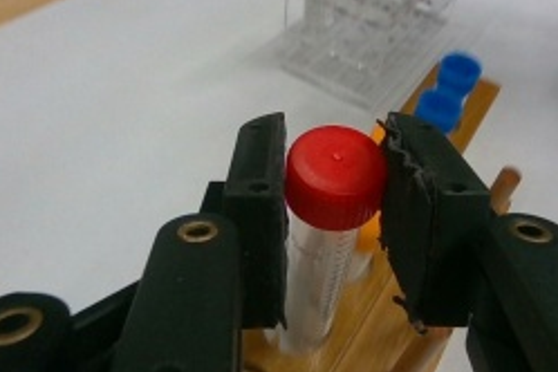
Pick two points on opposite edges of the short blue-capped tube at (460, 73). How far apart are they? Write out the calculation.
True size: about 1.5 cm
Edges: (439, 65), (475, 80)
Size in the image = sqrt((475 - 439)^2 + (80 - 65)^2) = 39 px
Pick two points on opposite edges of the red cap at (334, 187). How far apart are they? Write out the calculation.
True size: about 2.0 cm
Edges: (331, 230), (340, 127)
Size in the image = sqrt((340 - 331)^2 + (230 - 127)^2) = 103 px
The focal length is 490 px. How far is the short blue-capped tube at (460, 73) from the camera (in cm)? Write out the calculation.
Distance = focal length * true size / size in the image = 490 * 1.5 / 39 = 18.8 cm
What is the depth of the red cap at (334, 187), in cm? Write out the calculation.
Distance = focal length * true size / size in the image = 490 * 2.0 / 103 = 9.5 cm
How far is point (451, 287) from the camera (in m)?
0.08
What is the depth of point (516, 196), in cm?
30.9
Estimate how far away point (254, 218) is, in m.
0.07
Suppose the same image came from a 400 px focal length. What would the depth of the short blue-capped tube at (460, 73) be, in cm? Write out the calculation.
Distance = focal length * true size / size in the image = 400 * 1.5 / 39 = 15.4 cm
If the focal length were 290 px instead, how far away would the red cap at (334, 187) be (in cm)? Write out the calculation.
Distance = focal length * true size / size in the image = 290 * 2.0 / 103 = 5.6 cm
